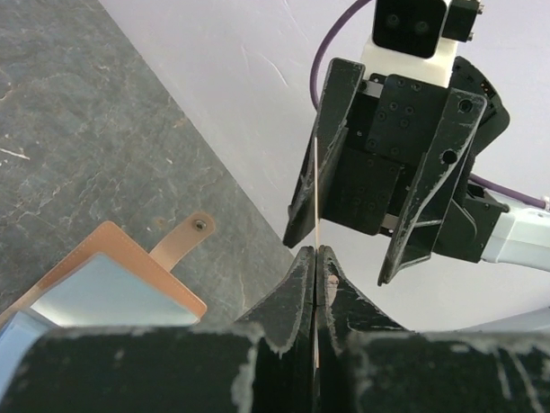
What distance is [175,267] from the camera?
422 mm

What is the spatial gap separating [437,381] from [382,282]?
5.84 inches

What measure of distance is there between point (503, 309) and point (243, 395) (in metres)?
0.815

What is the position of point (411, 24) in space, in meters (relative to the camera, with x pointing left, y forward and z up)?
(-0.082, 0.225, 0.109)

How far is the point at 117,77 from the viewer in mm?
554

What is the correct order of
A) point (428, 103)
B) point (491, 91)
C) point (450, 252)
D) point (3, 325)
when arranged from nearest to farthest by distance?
point (428, 103) → point (3, 325) → point (491, 91) → point (450, 252)

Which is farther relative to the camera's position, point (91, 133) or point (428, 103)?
point (91, 133)

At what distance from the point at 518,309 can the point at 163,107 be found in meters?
0.724

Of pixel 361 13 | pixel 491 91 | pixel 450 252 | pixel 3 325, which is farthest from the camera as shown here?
pixel 361 13

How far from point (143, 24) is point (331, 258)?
26.84 inches

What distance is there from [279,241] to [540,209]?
1.411 feet

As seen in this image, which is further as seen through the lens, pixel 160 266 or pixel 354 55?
pixel 354 55

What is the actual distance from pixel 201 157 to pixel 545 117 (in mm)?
554

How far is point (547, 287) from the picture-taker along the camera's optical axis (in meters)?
0.662

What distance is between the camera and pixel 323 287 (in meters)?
0.100

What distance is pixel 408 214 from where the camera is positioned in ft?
0.600

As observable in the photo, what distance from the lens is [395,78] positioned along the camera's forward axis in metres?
0.230

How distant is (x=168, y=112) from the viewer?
2.041ft

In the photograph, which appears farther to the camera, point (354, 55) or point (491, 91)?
point (354, 55)

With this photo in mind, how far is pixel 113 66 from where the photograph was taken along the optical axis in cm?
56.3

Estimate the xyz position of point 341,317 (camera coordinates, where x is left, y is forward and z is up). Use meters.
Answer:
(-0.014, 0.080, -0.023)

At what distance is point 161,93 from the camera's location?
0.643m

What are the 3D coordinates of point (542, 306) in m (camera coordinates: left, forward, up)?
(-0.504, 0.675, -0.189)
